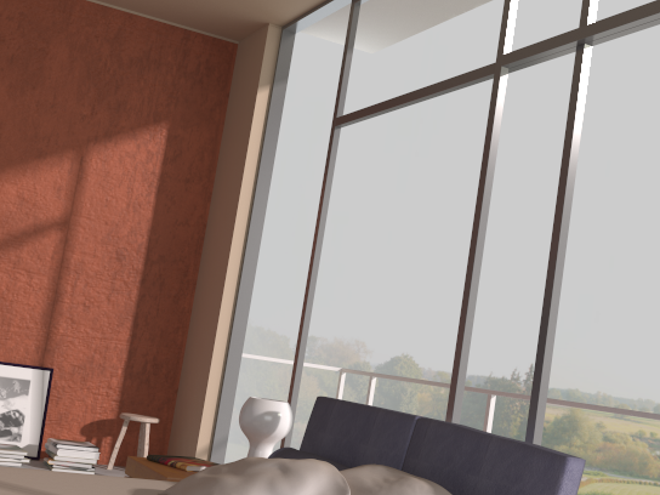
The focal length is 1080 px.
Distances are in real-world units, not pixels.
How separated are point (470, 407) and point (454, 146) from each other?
5.75 metres

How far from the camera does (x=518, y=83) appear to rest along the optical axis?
77.7 ft

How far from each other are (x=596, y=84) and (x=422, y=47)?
13.2 feet

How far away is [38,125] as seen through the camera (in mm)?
6803

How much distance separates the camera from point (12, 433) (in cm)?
659

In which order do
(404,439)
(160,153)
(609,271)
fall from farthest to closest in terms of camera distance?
(609,271)
(160,153)
(404,439)

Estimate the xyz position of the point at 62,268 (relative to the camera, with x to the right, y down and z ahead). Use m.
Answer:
(-1.66, 0.13, 6.83)

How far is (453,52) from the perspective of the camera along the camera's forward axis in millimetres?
24178

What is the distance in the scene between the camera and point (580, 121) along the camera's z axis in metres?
3.85

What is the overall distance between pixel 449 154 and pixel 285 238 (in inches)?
164

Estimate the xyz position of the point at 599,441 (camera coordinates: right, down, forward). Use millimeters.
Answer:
(5614, 4029, 22101)

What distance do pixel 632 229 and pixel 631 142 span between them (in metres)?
1.92

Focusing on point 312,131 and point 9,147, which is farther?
point 312,131

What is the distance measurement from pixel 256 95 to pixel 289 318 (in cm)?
1764

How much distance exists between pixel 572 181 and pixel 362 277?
20.1 meters

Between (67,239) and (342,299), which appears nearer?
(67,239)

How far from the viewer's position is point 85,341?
22.6ft

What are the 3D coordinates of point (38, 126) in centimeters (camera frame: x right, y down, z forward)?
(-180, -75, 680)

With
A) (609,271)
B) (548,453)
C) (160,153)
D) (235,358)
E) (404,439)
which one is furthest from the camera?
(609,271)

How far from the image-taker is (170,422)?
23.2ft

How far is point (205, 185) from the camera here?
7.23 m

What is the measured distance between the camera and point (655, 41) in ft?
75.6

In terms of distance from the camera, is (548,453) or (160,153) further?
(160,153)
